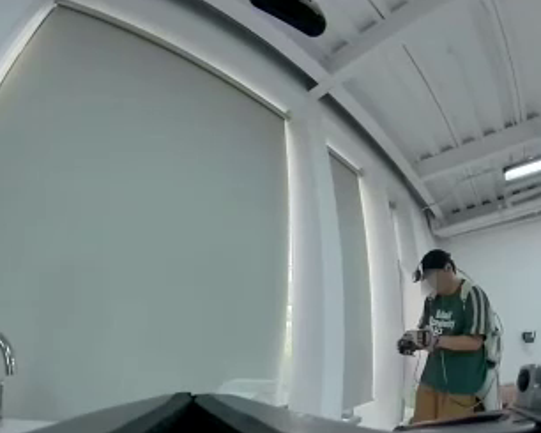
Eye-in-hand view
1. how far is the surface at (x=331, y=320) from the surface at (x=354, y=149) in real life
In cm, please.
158.6 centimetres
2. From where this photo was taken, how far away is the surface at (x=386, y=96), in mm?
2301 millimetres
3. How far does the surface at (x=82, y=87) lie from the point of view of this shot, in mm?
882 millimetres
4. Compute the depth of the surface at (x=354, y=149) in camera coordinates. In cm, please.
240.2 centimetres
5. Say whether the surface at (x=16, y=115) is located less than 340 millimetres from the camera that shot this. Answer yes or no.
No
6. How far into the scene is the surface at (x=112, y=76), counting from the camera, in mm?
1006 millimetres
